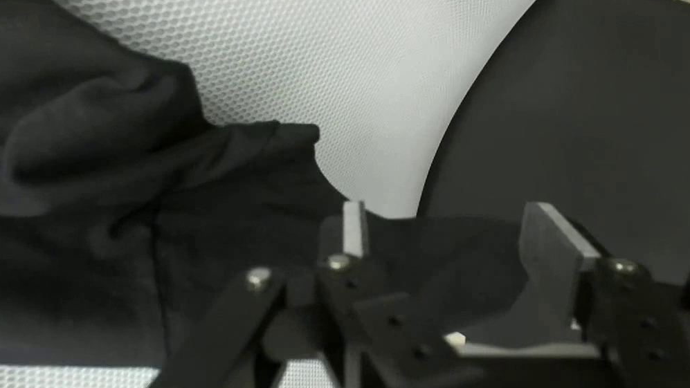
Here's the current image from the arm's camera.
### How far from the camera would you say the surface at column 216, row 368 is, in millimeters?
It's 90 mm away.

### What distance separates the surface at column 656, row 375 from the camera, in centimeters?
I'd say 8.3 cm.

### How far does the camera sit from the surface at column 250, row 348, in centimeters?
9.8 cm or so.

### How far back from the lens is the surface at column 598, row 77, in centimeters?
It's roughly 53.9 cm from the lens.

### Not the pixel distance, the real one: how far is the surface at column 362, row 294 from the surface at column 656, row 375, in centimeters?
About 5.6 cm apart.

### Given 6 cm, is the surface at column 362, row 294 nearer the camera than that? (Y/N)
N

